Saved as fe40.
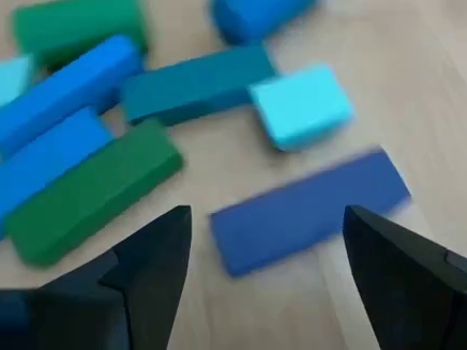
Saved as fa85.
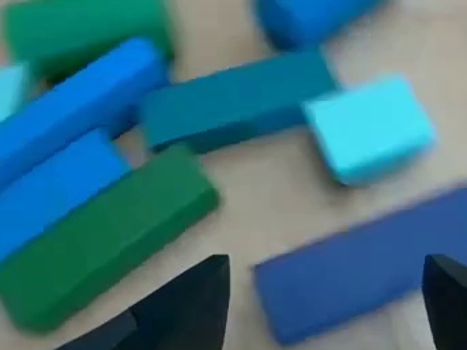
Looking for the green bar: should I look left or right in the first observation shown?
left
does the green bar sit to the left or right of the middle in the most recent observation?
left
